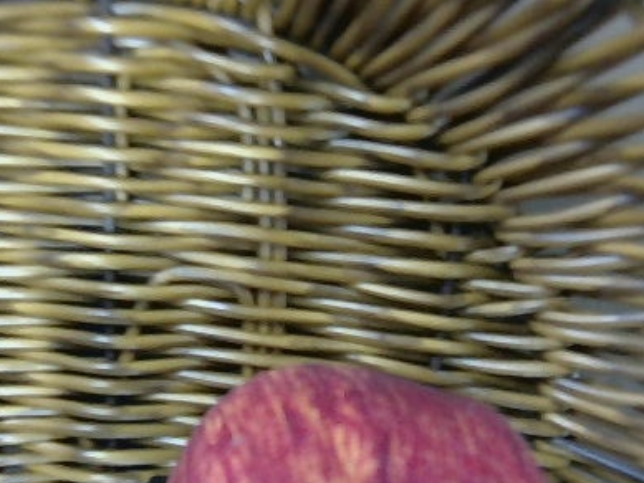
Input: Determine whether point (348,359) or point (204,425) is closer to the camera.
(A) point (204,425)
(B) point (348,359)
Output: (A)
Input: Could you work out the distance between point (403,118) and point (148,283)?
(A) 10.9 cm
(B) 18.1 cm
(C) 30.0 cm
(D) 6.6 cm
Output: (D)
Input: What is the depth value of point (148,293)?
(A) 7.9 cm
(B) 16.6 cm
Output: (B)
